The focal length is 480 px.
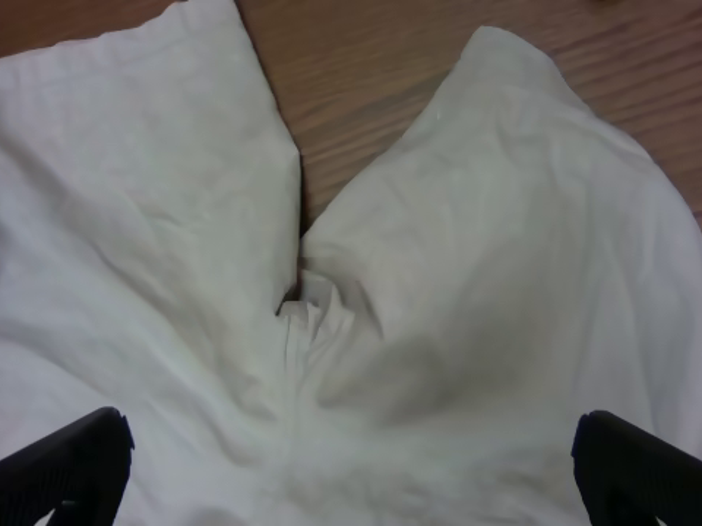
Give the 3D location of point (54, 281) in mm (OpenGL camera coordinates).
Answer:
(-233, -14, -372)

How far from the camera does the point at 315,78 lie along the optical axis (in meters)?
0.332

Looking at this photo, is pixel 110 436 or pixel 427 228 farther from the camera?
pixel 427 228

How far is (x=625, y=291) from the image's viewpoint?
0.281 metres

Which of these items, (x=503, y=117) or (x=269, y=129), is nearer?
(x=503, y=117)

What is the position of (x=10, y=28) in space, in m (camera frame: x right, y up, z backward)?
(-0.287, 0.198, -0.395)

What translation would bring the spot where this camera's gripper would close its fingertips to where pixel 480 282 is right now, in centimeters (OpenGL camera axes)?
(8.2, 2.2, -20.5)

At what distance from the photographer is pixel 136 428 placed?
34.9 cm

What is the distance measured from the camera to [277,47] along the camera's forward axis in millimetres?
340

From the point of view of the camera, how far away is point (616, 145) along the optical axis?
0.938 ft

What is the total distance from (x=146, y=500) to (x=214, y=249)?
0.189 m

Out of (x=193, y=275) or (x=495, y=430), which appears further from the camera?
(x=193, y=275)

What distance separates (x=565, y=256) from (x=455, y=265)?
0.217ft

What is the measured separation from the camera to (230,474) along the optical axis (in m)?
0.330

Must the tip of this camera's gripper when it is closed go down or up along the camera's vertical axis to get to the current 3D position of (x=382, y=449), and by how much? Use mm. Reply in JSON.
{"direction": "down", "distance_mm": 86}

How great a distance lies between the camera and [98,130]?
1.215ft

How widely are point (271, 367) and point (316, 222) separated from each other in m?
0.105

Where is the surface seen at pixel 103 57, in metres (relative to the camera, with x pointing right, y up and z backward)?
(-0.197, 0.163, -0.373)

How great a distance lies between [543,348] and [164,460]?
0.897ft

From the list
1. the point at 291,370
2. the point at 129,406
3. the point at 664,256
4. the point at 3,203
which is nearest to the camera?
the point at 664,256

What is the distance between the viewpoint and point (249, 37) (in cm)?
34.6

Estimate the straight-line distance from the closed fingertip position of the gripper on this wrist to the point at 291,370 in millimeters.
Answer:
236

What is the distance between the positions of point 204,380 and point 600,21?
1.158 feet

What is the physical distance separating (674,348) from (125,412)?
368 mm

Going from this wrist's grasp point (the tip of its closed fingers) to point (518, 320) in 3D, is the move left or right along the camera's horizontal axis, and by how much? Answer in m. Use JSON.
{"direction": "right", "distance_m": 0.104}

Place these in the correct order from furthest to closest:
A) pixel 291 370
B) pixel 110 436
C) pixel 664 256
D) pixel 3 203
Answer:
pixel 3 203, pixel 291 370, pixel 664 256, pixel 110 436

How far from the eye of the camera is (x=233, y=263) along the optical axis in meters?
0.338
